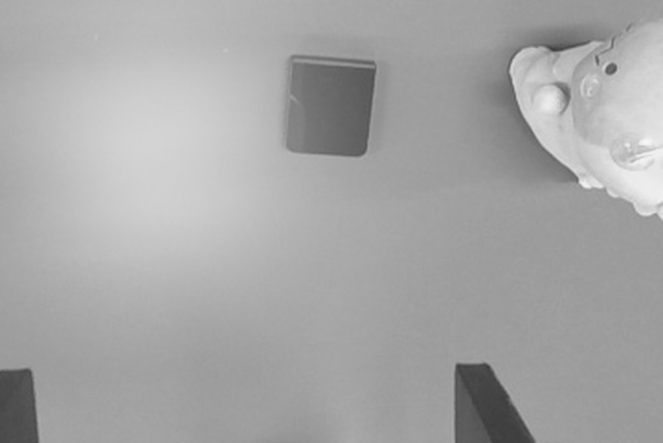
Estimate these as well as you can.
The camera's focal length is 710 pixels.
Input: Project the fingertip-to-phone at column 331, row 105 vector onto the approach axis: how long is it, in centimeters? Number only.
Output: 44.6
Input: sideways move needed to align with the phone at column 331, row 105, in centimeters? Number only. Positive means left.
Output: -4.8
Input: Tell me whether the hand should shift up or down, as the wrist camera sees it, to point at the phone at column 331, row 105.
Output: up
